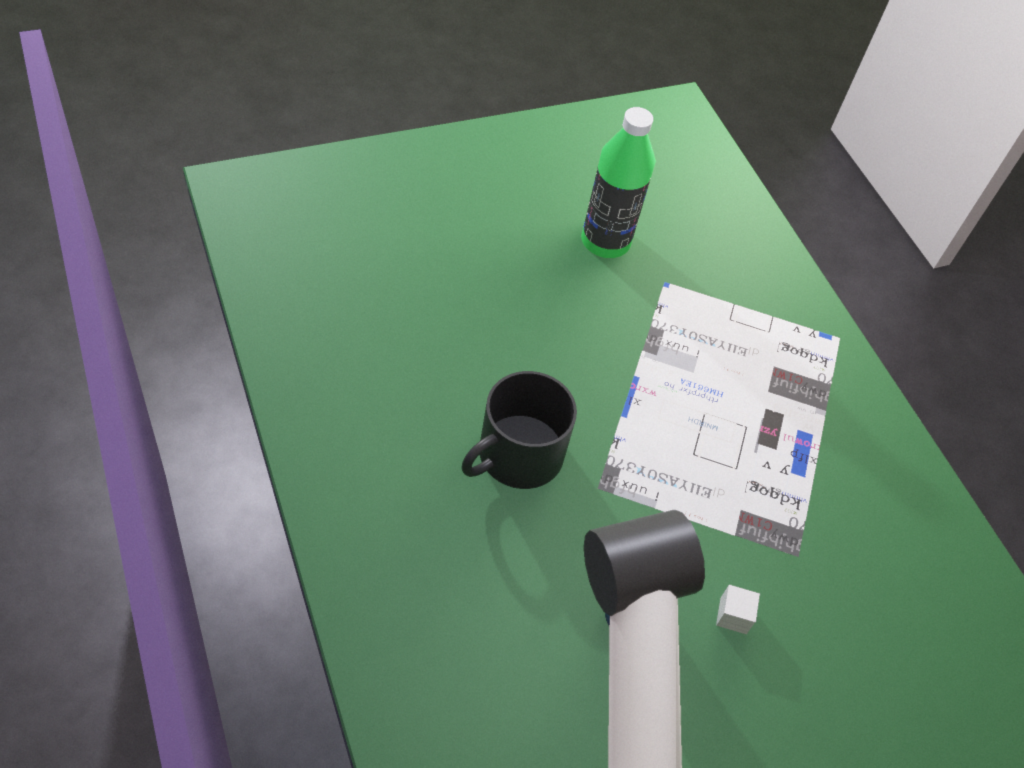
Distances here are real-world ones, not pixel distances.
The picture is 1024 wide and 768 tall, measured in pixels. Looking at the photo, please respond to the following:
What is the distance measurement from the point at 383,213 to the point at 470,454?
38.5 cm

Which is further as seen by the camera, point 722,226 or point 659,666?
point 722,226

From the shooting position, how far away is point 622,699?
648 mm

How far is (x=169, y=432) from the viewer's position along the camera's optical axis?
188.0 cm

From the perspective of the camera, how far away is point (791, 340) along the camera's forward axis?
125.9 cm

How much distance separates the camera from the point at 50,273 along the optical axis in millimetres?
2046

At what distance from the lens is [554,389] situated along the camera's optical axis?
3.604ft

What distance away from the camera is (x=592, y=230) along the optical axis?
127.8 cm

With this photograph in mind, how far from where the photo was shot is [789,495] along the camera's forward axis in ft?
3.733

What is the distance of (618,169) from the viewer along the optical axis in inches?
46.90

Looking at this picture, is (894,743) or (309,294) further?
(309,294)

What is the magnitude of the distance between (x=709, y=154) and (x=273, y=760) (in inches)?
41.06

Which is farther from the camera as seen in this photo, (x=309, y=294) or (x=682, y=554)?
(x=309, y=294)

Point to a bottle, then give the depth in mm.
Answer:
[620, 187], 1207 mm

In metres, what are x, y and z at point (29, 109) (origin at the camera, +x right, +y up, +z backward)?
(-0.998, 0.568, -2.282)

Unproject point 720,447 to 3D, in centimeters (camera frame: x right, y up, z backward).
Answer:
(22.0, -6.7, -116.3)

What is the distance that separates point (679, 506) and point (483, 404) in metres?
0.228

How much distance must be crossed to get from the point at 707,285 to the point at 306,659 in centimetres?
85.4

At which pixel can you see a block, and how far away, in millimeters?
[737, 609], 1025 millimeters
